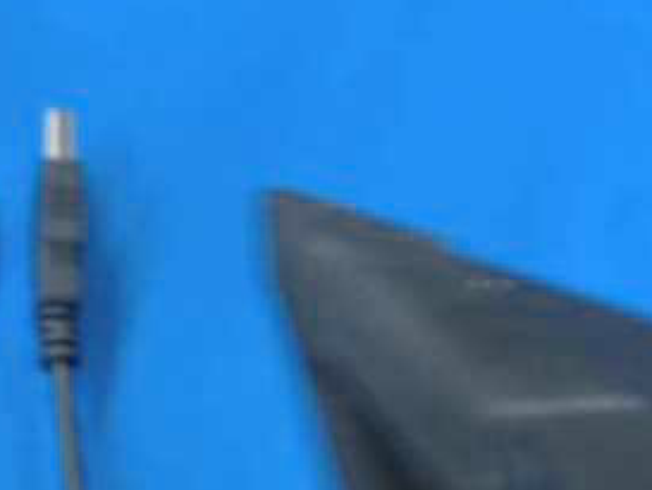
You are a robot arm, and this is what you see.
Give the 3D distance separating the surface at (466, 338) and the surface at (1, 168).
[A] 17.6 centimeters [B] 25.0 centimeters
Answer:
[A] 17.6 centimeters
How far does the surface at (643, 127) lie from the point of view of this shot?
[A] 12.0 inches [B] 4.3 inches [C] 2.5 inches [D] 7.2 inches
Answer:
[A] 12.0 inches
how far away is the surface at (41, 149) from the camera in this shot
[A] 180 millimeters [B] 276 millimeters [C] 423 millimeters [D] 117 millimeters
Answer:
[B] 276 millimeters
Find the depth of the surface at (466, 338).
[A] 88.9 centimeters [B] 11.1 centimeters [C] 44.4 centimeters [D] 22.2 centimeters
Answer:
[B] 11.1 centimeters
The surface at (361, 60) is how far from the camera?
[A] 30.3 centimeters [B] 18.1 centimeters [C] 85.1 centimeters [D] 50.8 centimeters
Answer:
[A] 30.3 centimeters
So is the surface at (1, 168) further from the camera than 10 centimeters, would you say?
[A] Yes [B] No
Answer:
[A] Yes
